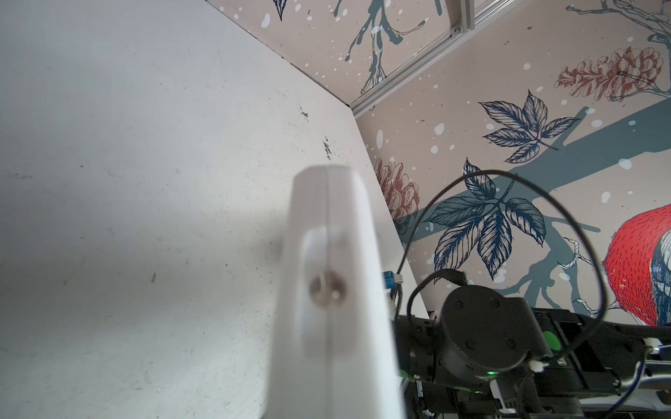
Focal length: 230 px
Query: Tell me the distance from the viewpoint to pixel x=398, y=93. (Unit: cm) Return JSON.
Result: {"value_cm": 84}
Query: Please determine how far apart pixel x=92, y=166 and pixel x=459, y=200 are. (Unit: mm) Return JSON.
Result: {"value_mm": 791}
